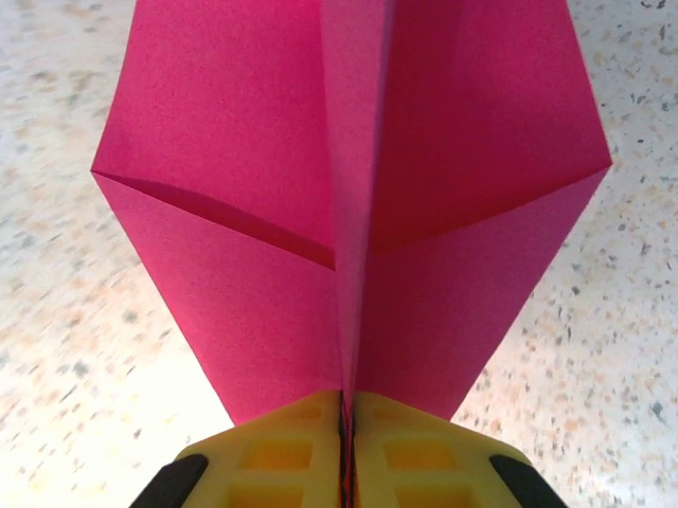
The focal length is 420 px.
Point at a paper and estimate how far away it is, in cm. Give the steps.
Pixel: (344, 185)
Endpoints: (116, 211), (580, 211)
Size in the image = 580 - 116 = 464 px
Actual size ≈ 10.0 cm
Depth = focal length × actual size / size in the image = 420 × 10.0 / 464 = 9.1 cm
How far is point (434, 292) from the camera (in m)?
0.09
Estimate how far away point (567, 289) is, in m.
0.13
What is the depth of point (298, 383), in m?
0.10
